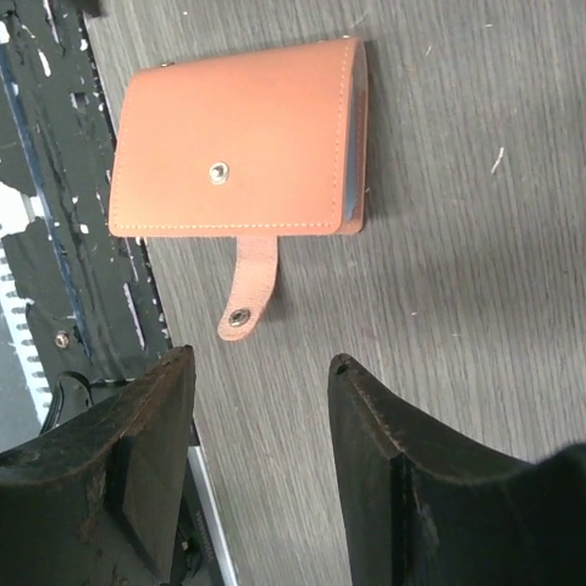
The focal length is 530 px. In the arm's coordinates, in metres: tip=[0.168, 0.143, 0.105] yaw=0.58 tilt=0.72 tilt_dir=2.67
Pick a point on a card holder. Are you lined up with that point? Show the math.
Card holder: pixel (242, 155)
Spot straight below the gripper: (351, 286)
Gap right in the image ~ -0.036 m
Gap up in the image ~ 0.057 m
Image right, in the arm's axes = (cos(yaw), sin(yaw)) = (cos(0.58), sin(0.58)) = (0.836, 0.548)
Image up, in the arm's axes = (-sin(yaw), cos(yaw)) = (-0.548, 0.836)
Move = gap right * image right + gap up * image up = -0.036 * (0.836, 0.548) + 0.057 * (-0.548, 0.836) = (-0.061, 0.028) m
New position = tip + move = (0.168, 0.143) + (-0.061, 0.028) = (0.107, 0.171) m
Length of the move = sqrt((-0.061)**2 + 0.028**2) = 0.067 m
Lined up (within 0.02 m)? 0.067 >= 0.02, so no
